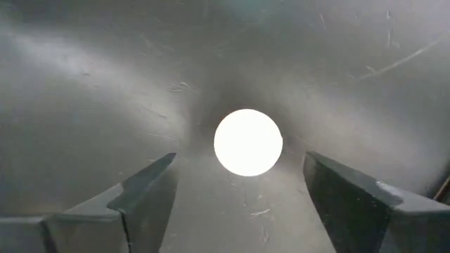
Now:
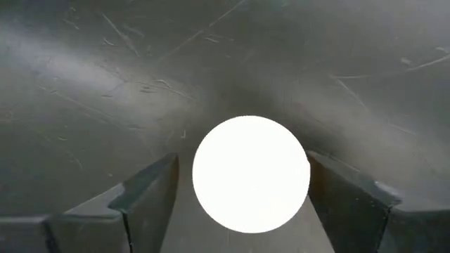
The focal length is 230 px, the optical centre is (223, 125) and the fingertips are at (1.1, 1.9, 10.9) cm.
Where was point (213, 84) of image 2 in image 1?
[217, 86]
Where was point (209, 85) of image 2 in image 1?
[214, 86]
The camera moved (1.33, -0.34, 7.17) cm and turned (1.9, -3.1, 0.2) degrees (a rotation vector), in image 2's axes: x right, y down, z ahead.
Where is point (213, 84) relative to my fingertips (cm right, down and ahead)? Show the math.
In image 1: (217, 86)
Lens distortion: small
With the camera's turn undone = (217, 86) rotated by (-1.9, 3.1, -0.2) degrees = (229, 94)
Parallax in x = 229 - 213 = 16 px
Pixels from centre = 229 - 223 = 6 px
Depth = (focal length * move right - pixels from centre * move ahead) / parallax = (230 * 1.33 - 6 * 7.17) / 16 = (305.9 - 43.02) / 16 = 262.88 / 16 = 16.4 cm
Right of the camera = (x - centre x) * depth / focal length = (213 - 223) * 16.4 / 230 = -0.7 cm
Down from the camera = (y - centre y) * depth / focal length = (84 - 125) * 16.4 / 230 = -2.9 cm
Offset = (right, down, depth) - fingertips = (-0.7, -2.9, 16.4) - (1.1, 1.9, 10.9) = (-1.8, -4.8, 5.5) cm
If I closed now, would that point be between the fingertips? no
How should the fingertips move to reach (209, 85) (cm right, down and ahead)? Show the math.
In image 1: (214, 86)
Lens distortion: small
With the camera's turn undone = (214, 86) rotated by (-1.9, 3.1, -0.2) degrees = (226, 94)
Parallax in x = 226 - 209 = 17 px
Pixels from centre = 226 - 223 = 3 px
Depth = (focal length * move right - pixels from centre * move ahead) / parallax = (230 * 1.33 - 3 * 7.17) / 17 = (305.9 - 21.51) / 17 = 284.39 / 17 = 16.7 cm
Right of the camera = (x - centre x) * depth / focal length = (209 - 223) * 16.7 / 230 = -1.0 cm
Down from the camera = (y - centre y) * depth / focal length = (85 - 125) * 16.7 / 230 = -2.9 cm
Offset = (right, down, depth) - fingertips = (-1.0, -2.9, 16.7) - (1.1, 1.9, 10.9) = (-2.1, -4.8, 5.8) cm
If I closed now, would that point be between the fingertips? no
